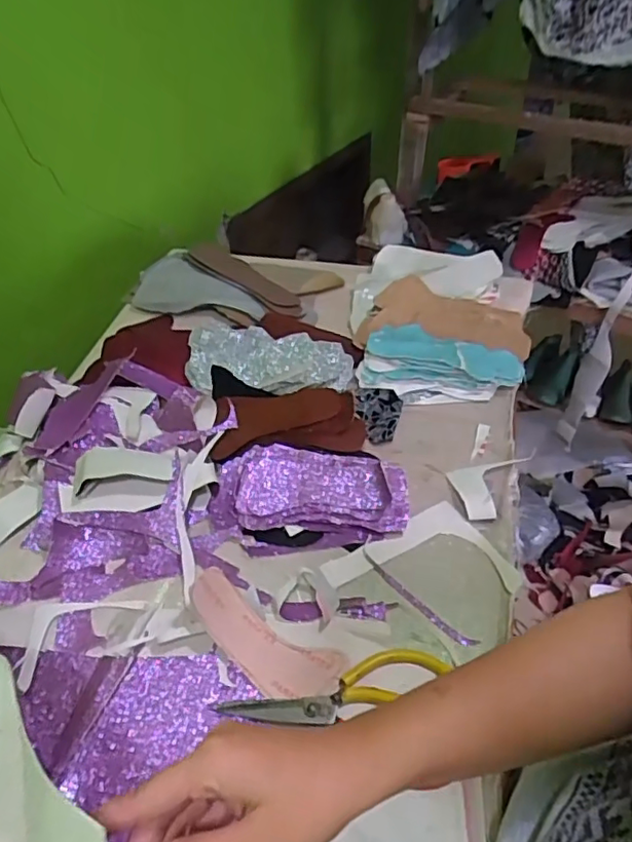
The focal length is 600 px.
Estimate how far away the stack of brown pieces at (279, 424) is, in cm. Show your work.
Opposite edges: (213, 445), (365, 436)
Real size ≈ 18.2 cm
Size in the image = sqrt((365 - 213)^2 + (445 - 436)^2) = 152 px
Distance from the camera = focal length * real size / size in the image = 600 * 18.2 / 152 = 71.8 cm
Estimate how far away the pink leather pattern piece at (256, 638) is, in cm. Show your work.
Opposite edges: (191, 591), (334, 689)
Real size ≈ 15.7 cm
Size in the image = sqrt((334 - 191)^2 + (689 - 591)^2) = 173 px
Distance from the camera = focal length * real size / size in the image = 600 * 15.7 / 173 = 54.5 cm
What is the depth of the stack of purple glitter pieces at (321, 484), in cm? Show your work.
Opposite edges: (236, 487), (408, 491)
Real size ≈ 18.9 cm
Size in the image = sqrt((408 - 236)^2 + (491 - 487)^2) = 172 px
Distance from the camera = focal length * real size / size in the image = 600 * 18.9 / 172 = 65.9 cm
